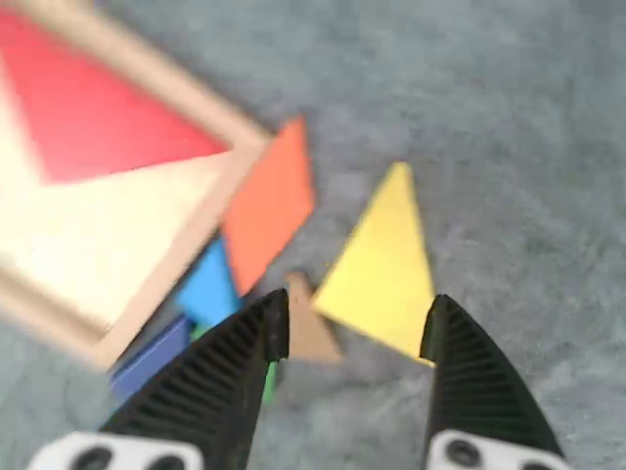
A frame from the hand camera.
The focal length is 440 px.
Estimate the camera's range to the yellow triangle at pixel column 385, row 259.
Roughly 0.184 m.

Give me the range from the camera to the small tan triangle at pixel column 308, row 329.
Estimated at 0.194 m.

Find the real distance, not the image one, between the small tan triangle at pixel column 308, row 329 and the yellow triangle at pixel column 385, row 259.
Just about 0.046 m.

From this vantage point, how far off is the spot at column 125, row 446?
The spot at column 125, row 446 sits about 0.072 m away.

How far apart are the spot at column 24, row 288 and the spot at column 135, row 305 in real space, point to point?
It comes to 0.045 m.

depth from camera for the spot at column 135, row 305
About 0.186 m.

